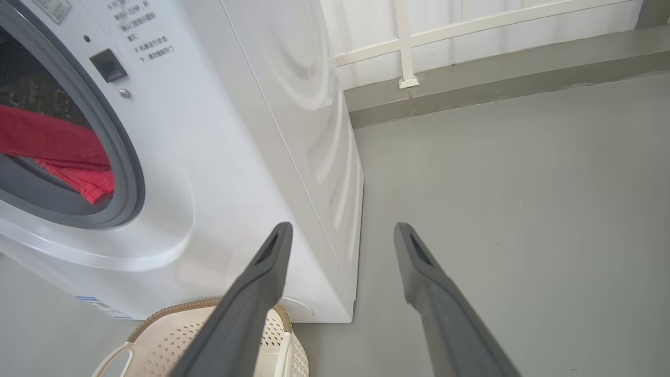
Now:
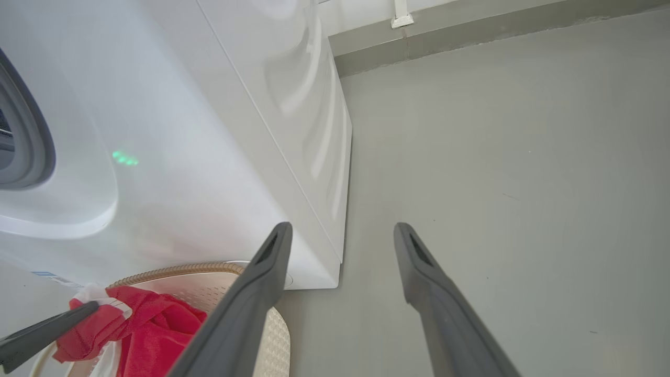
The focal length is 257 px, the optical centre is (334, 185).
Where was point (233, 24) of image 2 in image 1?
[290, 126]
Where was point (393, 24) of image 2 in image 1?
[401, 85]
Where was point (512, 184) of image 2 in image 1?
[505, 234]
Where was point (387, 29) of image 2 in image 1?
[395, 89]
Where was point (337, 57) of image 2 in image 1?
[351, 112]
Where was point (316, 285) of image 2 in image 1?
[334, 319]
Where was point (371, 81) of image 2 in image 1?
[381, 133]
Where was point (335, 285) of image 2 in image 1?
[349, 320]
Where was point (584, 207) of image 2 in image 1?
[567, 258]
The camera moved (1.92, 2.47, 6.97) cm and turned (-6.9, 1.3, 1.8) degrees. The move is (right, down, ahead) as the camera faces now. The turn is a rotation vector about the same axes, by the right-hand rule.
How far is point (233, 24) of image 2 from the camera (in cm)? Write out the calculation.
In image 1: (290, 126)
Lens distortion: small
With the camera's turn undone = (290, 126) rotated by (6.9, -1.3, -1.8) degrees = (280, 94)
Parallax in y = 94 − 24 = 70 px
Pixels from centre = 94 − 185 = -91 px
Depth = (focal length × move down − pixels from centre × move ahead) ÷ parallax = (257 × 2.47 − (-91) × 6.97) ÷ 70 = (634.79 − (-634.27)) ÷ 70 = 1269.06 ÷ 70 = 18.1 cm
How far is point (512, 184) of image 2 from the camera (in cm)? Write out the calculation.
In image 1: (505, 234)
Lens distortion: small
With the camera's turn undone = (505, 234) rotated by (6.9, -1.3, -1.8) degrees = (495, 197)
Parallax in x = 495 − 512 = -17 px
Pixels from centre = 495 − 334 = 161 px
Depth = (focal length × move right − pixels from centre × move ahead) ÷ parallax = (257 × 1.92 − 161 × 6.97) ÷ (-17) = (493.44 − 1122.17) ÷ (-17) = -628.73 ÷ (-17) = 37.0 cm
